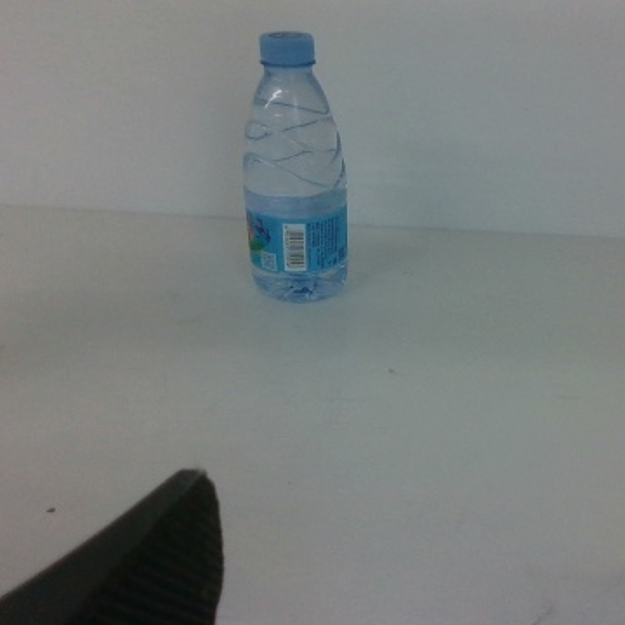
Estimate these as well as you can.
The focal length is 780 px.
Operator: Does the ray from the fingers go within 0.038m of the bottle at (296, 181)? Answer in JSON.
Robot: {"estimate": false}
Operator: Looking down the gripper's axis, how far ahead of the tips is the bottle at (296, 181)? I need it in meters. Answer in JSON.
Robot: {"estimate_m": 0.383}
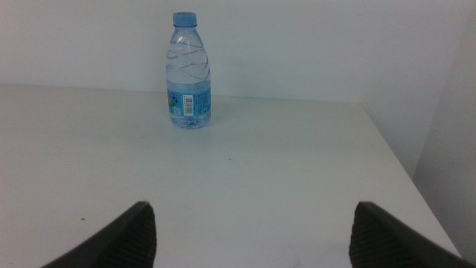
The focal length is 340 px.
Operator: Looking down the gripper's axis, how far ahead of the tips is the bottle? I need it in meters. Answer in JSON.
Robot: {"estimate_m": 0.382}
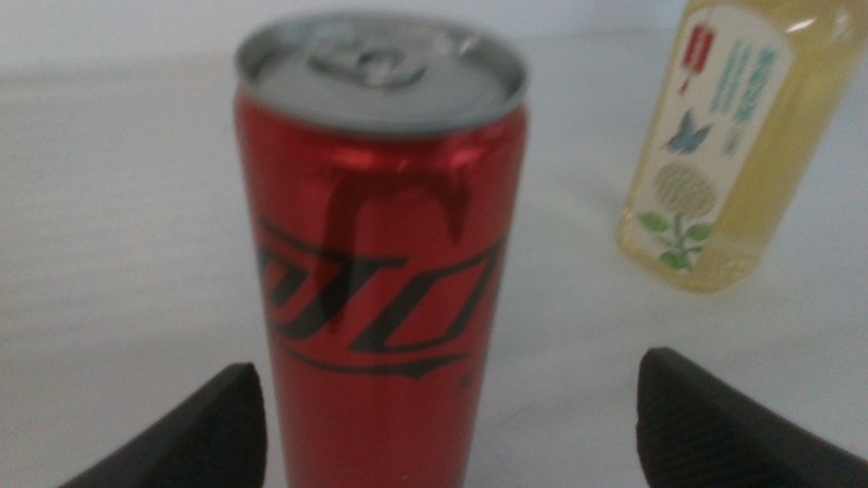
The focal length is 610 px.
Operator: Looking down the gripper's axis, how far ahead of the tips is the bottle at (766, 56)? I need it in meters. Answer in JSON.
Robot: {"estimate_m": 0.138}
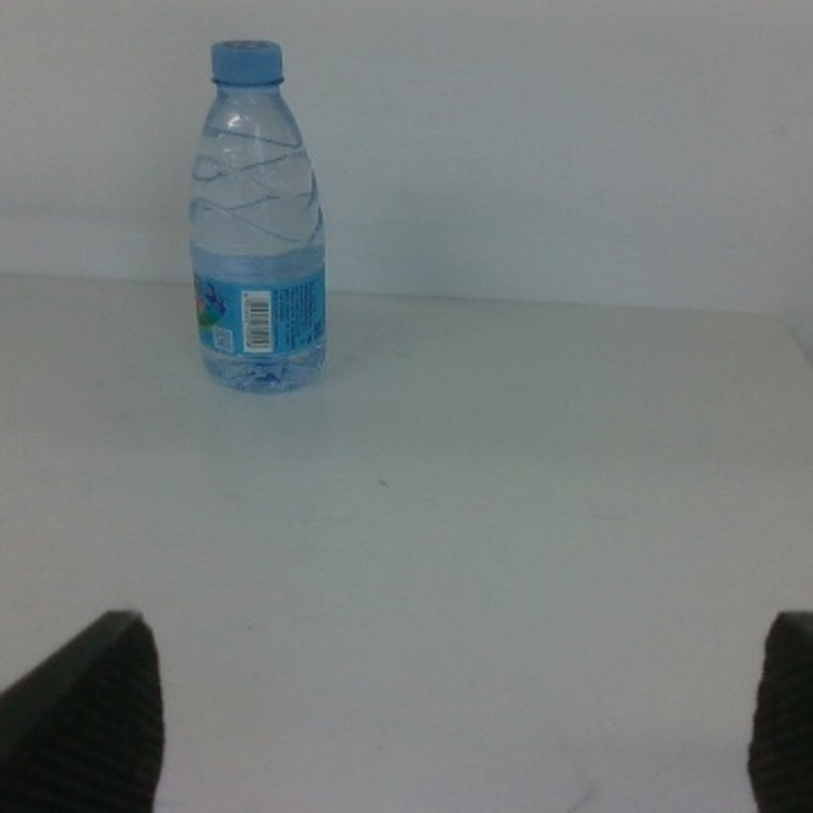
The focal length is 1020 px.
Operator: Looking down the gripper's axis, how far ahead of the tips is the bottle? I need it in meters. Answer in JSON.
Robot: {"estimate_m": 0.383}
